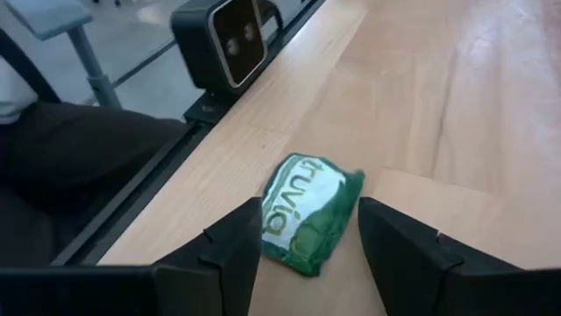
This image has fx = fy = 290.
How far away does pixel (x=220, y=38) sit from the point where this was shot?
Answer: 14.4 centimeters.
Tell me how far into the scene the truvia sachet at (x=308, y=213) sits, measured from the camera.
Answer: 10.3 centimeters.
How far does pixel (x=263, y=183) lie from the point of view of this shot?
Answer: 12.8 centimeters.
